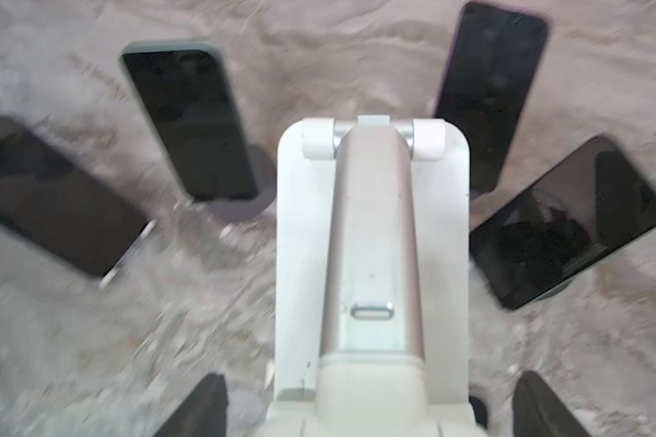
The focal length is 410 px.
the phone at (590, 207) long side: 14.1 cm
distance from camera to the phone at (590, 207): 30.4 cm
